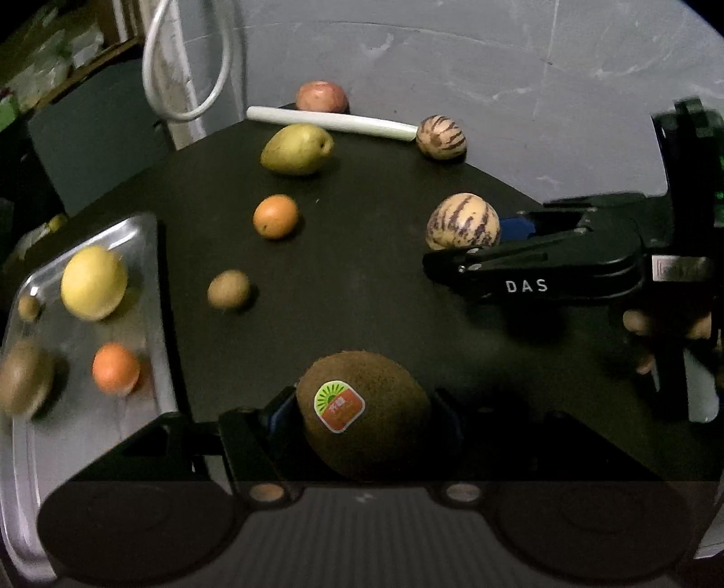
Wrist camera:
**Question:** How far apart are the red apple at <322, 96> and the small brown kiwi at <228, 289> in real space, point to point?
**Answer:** 31.1 centimeters

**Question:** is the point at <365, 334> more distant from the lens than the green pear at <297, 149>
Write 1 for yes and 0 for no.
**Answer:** 0

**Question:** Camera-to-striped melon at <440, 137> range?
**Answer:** 30.1 centimeters

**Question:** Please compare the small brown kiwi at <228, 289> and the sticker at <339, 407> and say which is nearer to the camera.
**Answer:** the sticker

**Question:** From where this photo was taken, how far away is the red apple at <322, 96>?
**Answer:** 36.2 centimeters

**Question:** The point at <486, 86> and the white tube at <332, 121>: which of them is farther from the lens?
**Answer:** the white tube at <332, 121>

